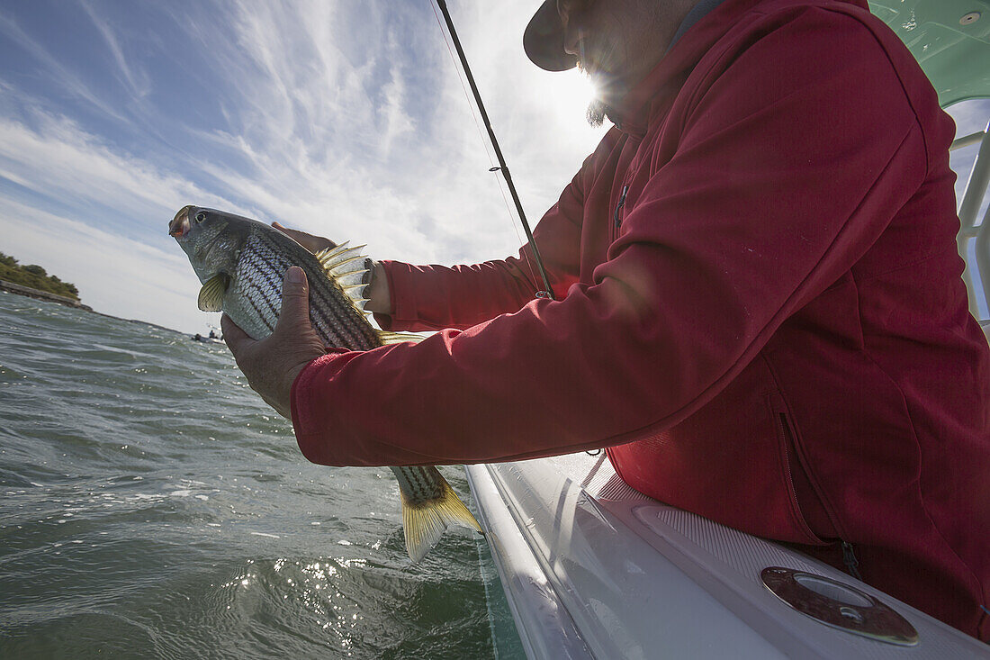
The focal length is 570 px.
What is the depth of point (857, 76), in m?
0.558
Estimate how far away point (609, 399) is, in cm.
55.6
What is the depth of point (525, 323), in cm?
59.4
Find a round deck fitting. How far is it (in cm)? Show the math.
Pixel: (839, 606)
Edge pixels: (761, 572), (916, 637)
Size in pixels = √((916 - 761)² + (637 - 572)²) = 168 px
Physical size ≈ 17.0 cm
Distance from the camera = focal length × physical size / size in pixels = 570 × 17.0 / 168 = 57.7 cm
